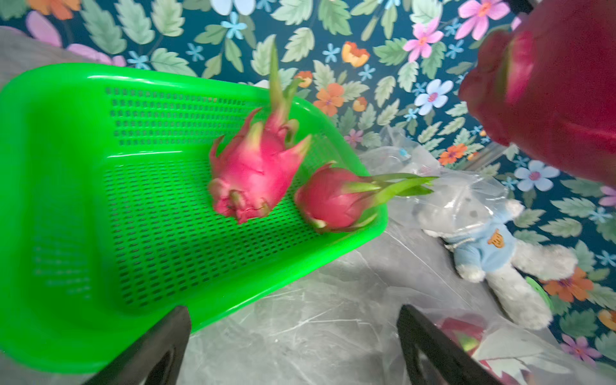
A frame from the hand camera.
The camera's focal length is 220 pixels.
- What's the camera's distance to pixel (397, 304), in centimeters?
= 35.7
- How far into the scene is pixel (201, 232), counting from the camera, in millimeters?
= 275
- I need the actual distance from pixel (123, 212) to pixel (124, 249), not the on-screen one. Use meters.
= 0.044
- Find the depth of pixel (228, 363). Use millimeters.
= 217
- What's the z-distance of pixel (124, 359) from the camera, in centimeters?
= 6.5
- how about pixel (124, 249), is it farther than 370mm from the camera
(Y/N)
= N
